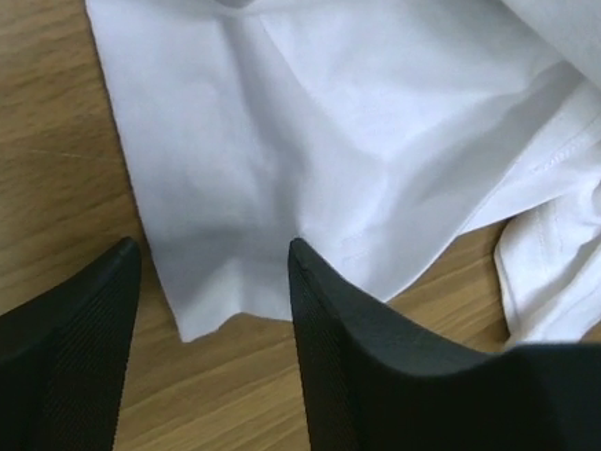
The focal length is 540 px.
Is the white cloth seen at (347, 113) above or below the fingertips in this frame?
Above
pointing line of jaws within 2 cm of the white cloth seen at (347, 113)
No
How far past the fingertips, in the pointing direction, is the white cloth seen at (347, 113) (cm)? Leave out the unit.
3.2
